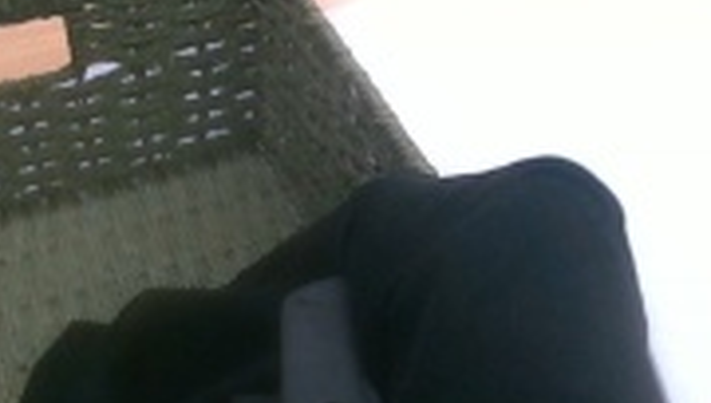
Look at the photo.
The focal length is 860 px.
From where the camera stands, is the surface at (412,37) or the surface at (203,195) closer?
A) the surface at (412,37) B) the surface at (203,195)
B)
For my depth test, please say which of the surface at (373,45) and the surface at (100,258) is the farther object.
A) the surface at (373,45) B) the surface at (100,258)
A)
Tell me which of the surface at (499,148) and the surface at (199,227) sits nearer to the lens.
A) the surface at (499,148) B) the surface at (199,227)
B)
distance the surface at (203,195) and the surface at (100,258)
A) 34 mm B) 106 mm C) 189 mm D) 60 mm
D)
How far is it from the surface at (499,148) over to the surface at (286,223)?
A) 21 mm B) 38 mm C) 128 mm D) 70 mm
C)
What is the depth value of the surface at (286,223)?
A) 658 mm B) 1077 mm C) 402 mm
C)
Based on this photo, what's the distance between the surface at (412,37) and the surface at (373,45)?
A) 52 mm B) 26 mm
B)
